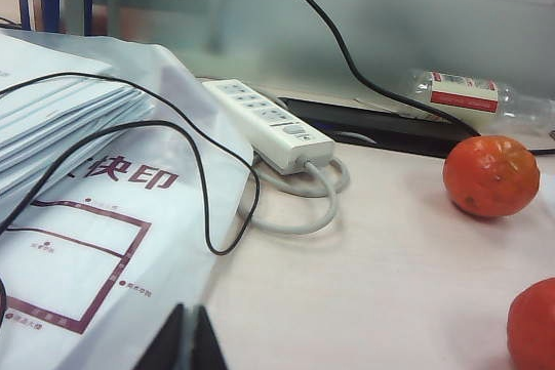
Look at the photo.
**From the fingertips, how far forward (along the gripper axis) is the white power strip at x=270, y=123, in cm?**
Roughly 35.5 cm ahead of the tips.

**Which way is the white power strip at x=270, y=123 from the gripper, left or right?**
For the white power strip at x=270, y=123, it's right.

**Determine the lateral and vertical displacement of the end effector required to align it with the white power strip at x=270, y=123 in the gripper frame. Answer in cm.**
It's 4.2 cm to the right and 15.0 cm down.

